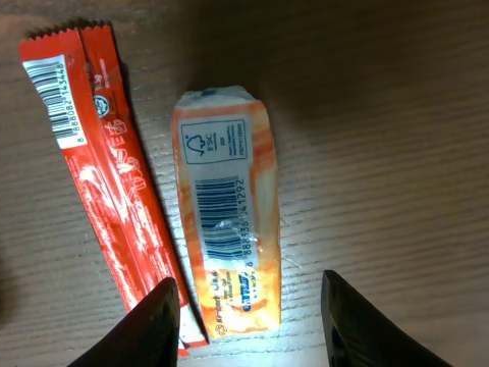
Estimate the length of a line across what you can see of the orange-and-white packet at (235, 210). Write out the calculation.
True span: about 2.7 cm
Edge pixels: (181, 216), (278, 207)
Apparent span = sqrt((278 - 181)^2 + (216 - 207)^2) = 97 px
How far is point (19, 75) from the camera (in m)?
0.126
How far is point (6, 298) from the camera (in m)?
0.158
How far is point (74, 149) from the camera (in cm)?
12.2
